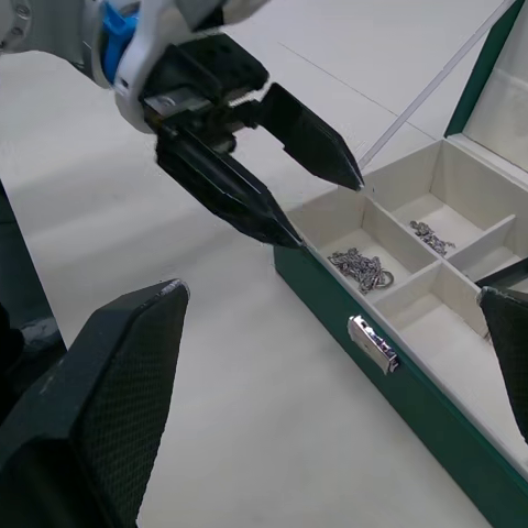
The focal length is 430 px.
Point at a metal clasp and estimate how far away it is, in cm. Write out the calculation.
Location: (362, 334)
Opposite edges: (348, 319), (395, 368)
Size in the image = √((395 - 348)² + (368 - 319)²) = 68 px
Actual size ≈ 3.6 cm
Distance from the camera = focal length · actual size / size in the image = 430 · 3.6 / 68 = 22.8 cm
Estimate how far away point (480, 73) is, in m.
0.330
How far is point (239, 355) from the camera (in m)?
0.291
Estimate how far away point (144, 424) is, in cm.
7.5
